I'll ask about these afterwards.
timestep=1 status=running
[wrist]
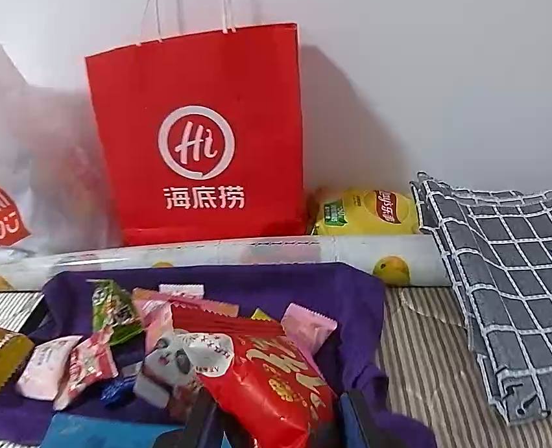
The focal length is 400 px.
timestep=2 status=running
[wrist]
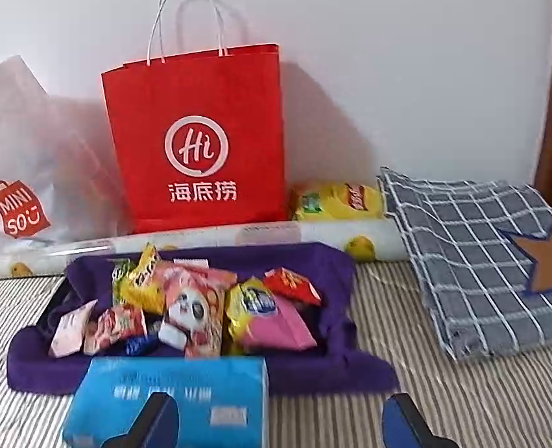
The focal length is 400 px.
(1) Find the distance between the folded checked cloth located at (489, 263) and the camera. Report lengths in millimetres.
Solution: I'd estimate 446 millimeters.
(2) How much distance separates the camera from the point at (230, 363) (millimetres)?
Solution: Maybe 299 millimeters.
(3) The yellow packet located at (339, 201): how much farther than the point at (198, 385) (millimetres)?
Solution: It's 319 millimeters farther away.
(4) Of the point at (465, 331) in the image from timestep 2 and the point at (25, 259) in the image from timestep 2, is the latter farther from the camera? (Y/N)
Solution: Y
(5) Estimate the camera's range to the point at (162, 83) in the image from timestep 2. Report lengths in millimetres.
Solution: 467 millimeters.
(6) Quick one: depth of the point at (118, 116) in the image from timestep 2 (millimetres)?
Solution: It's roughly 487 millimeters from the lens.
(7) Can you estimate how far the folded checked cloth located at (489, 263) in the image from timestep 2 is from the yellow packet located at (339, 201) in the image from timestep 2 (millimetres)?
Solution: 237 millimeters or so.
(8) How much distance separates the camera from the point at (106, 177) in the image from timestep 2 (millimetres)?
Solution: The camera is 585 millimeters from the point at (106, 177) in the image from timestep 2.
